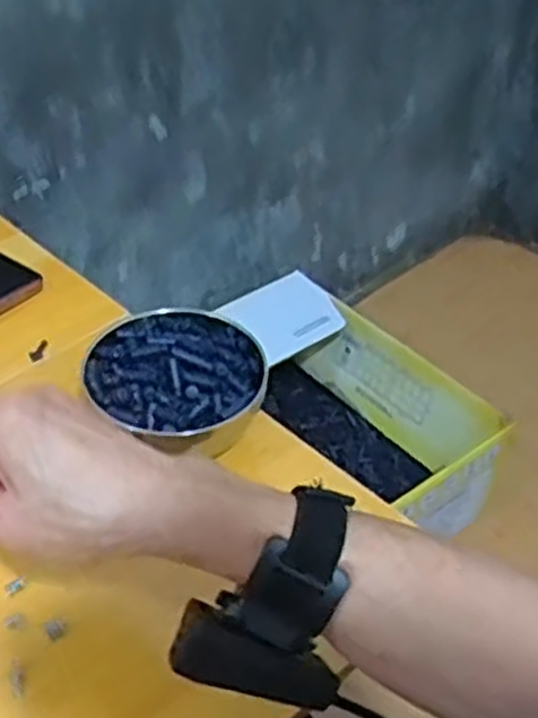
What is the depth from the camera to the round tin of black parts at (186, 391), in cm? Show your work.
Edges: (81, 377), (269, 377)
Real span across the view: about 11.6 cm
Span in the image = 269 - 81 = 188 px
Focal length: about 860 px
Distance = focal length * real span / span in the image = 860 * 11.6 / 188 = 53.1 cm
